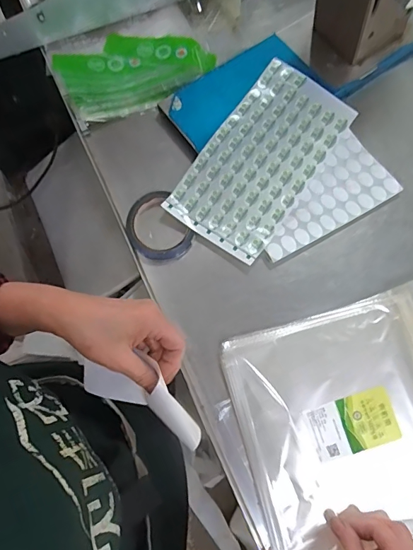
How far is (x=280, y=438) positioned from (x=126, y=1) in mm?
600

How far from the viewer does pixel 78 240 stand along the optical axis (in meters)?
1.283

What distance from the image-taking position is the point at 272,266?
54.2cm

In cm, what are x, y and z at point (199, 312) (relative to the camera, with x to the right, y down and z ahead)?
(-0.9, 4.8, 54.0)

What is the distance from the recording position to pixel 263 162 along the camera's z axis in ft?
1.841

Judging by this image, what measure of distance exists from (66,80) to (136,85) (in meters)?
0.094

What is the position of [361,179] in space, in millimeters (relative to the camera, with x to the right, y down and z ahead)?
(210, -129, 570)

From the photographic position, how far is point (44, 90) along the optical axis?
101.5 centimetres

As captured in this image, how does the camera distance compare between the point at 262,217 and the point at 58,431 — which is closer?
the point at 58,431

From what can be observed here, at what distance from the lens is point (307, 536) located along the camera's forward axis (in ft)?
1.428

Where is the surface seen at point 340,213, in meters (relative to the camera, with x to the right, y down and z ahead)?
(0.176, -0.080, 0.555)

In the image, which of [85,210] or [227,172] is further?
[85,210]

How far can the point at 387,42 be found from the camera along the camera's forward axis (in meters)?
0.615

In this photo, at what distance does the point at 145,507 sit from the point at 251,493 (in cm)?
12.4

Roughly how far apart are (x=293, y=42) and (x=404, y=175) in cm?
25.5

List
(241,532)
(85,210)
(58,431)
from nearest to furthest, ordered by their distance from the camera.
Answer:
(58,431)
(241,532)
(85,210)

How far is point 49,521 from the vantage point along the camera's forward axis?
0.254 metres

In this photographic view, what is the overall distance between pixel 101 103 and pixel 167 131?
97mm

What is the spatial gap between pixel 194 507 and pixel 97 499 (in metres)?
0.878

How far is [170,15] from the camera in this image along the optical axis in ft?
2.047

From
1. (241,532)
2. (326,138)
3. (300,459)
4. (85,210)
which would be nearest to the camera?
(300,459)

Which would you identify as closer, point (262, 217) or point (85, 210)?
point (262, 217)

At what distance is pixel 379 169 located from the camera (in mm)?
574
